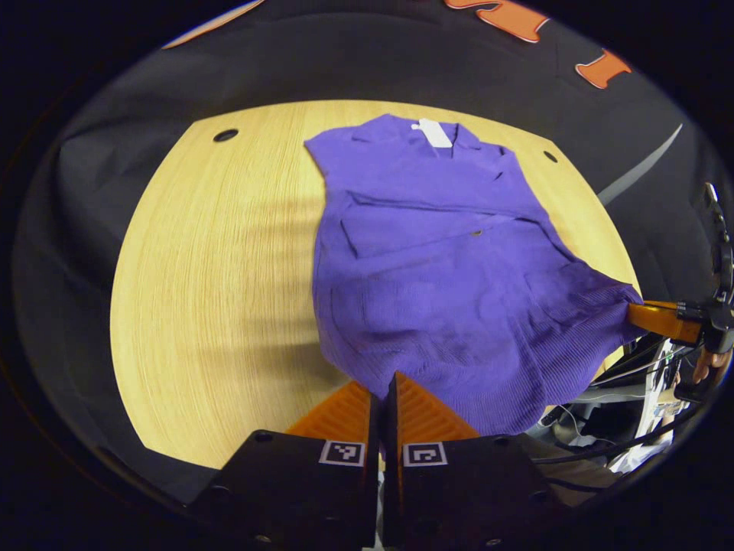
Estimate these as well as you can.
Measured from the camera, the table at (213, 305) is 0.23m away.
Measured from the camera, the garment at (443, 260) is 0.28m away.
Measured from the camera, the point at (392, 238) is 0.28m away.
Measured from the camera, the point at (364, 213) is 0.30m away.
